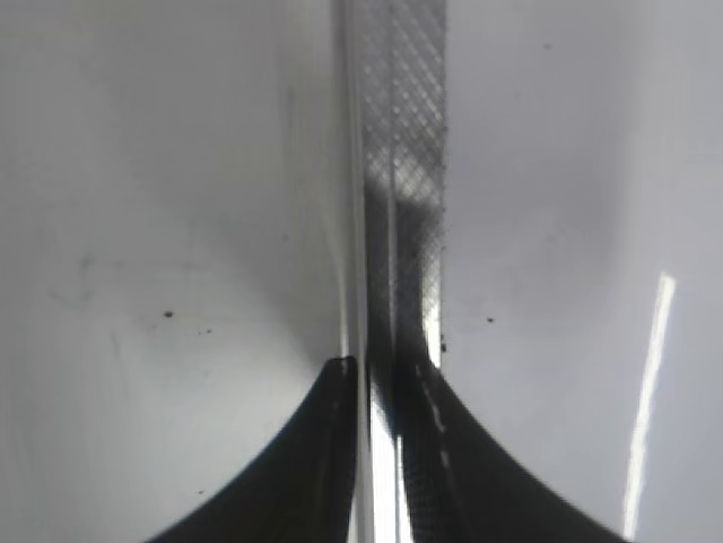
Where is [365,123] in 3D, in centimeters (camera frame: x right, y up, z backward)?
(0.1, 2.5, -10.8)

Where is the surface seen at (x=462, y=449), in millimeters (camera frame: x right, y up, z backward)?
(15, -29, -81)

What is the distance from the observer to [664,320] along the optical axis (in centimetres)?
13.6

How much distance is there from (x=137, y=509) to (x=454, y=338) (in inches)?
3.54

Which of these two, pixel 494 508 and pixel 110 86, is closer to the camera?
pixel 494 508

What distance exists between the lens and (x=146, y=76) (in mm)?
108

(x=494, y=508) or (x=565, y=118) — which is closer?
(x=494, y=508)

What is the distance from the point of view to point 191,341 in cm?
12.7

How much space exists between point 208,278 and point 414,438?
0.057 m

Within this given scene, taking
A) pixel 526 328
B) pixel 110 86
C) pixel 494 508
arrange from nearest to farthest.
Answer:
pixel 494 508 < pixel 110 86 < pixel 526 328

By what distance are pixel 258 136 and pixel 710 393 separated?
131 millimetres

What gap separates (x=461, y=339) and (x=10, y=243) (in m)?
0.098

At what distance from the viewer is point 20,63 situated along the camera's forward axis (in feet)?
0.344

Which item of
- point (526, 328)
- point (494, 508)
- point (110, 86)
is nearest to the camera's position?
point (494, 508)

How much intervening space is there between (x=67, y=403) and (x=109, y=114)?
0.218ft

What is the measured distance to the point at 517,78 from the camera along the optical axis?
0.111 m

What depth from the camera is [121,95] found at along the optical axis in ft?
0.357

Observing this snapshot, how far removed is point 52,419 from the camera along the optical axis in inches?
5.08

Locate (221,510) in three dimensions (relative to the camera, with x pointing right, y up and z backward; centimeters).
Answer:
(-1.7, -3.1, -6.7)

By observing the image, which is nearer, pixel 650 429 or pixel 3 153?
pixel 3 153

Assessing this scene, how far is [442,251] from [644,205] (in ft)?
0.155

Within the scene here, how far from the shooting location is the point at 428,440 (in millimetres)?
84

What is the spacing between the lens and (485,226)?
0.119 m
